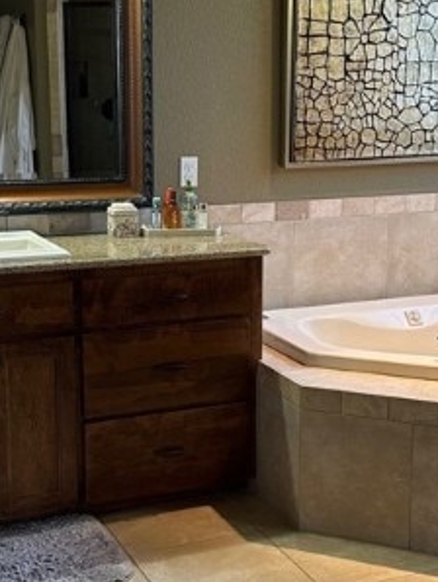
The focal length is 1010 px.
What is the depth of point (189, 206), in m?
3.543
